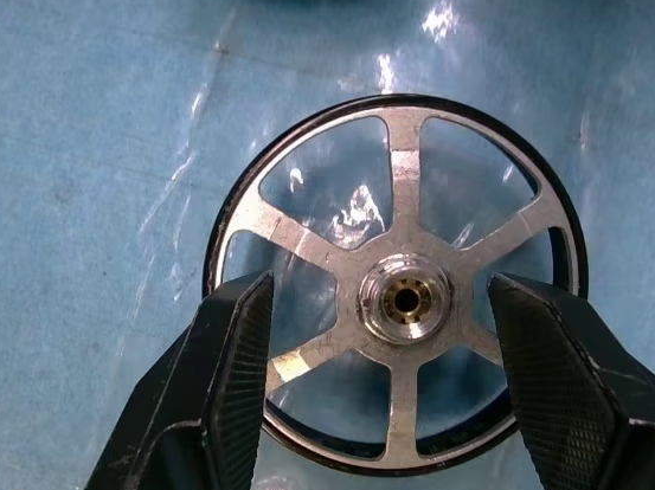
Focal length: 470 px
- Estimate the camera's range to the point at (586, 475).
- 6.5 cm.
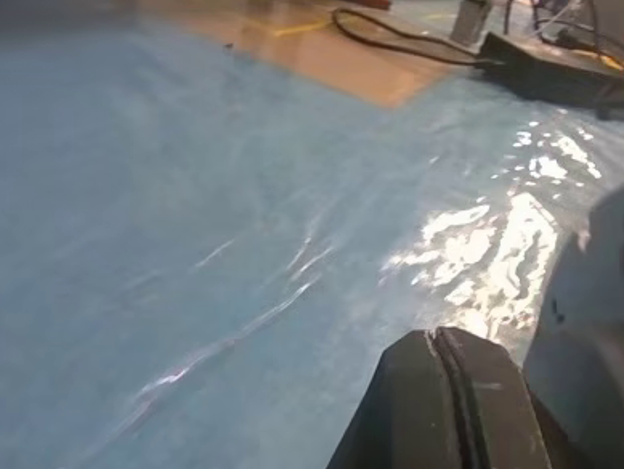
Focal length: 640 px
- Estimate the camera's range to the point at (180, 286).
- 23.7 cm.
